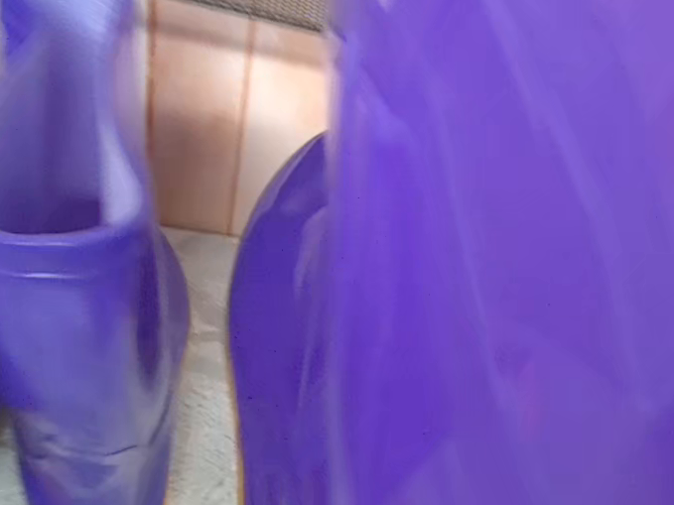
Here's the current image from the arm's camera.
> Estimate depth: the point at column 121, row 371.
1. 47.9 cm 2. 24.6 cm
2
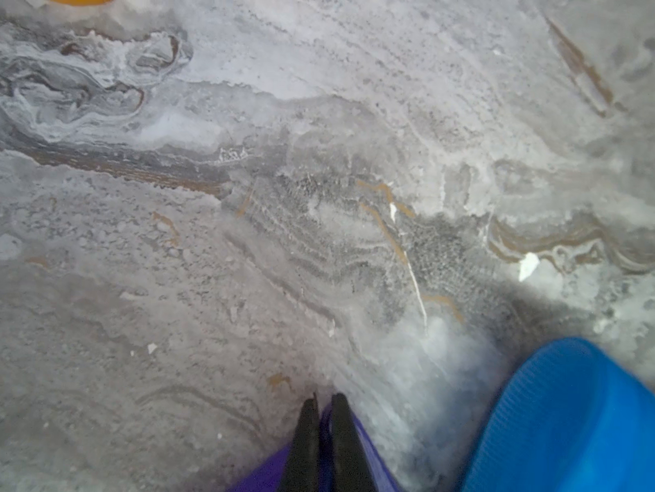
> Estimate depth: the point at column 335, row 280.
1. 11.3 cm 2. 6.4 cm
1
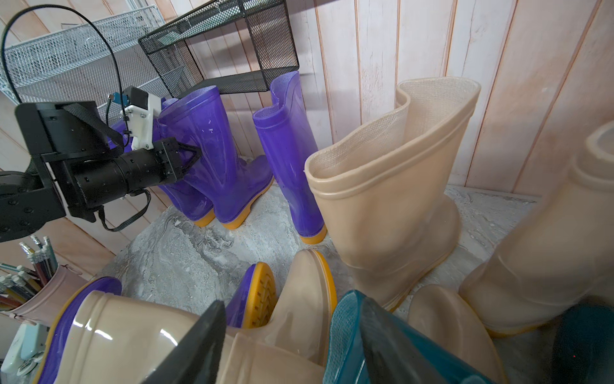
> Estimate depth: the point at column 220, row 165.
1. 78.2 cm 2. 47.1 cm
2
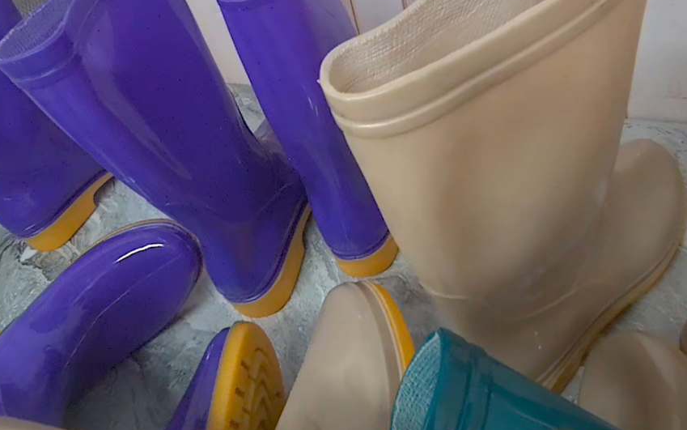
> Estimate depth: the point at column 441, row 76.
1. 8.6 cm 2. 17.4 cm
2
